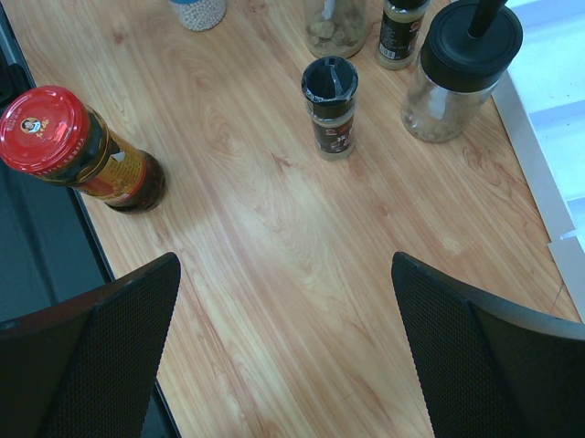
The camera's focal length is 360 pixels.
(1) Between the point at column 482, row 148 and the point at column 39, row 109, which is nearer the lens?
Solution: The point at column 39, row 109
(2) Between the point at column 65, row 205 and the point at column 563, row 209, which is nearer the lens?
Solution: The point at column 563, row 209
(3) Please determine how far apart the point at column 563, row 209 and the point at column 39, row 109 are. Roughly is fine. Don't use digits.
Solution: Three hundred ninety-seven millimetres
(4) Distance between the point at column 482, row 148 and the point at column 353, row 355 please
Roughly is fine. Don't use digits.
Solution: Two hundred twenty-six millimetres
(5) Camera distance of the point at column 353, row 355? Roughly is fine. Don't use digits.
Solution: Three hundred five millimetres
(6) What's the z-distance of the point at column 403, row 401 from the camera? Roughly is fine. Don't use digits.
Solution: Two hundred ninety-two millimetres
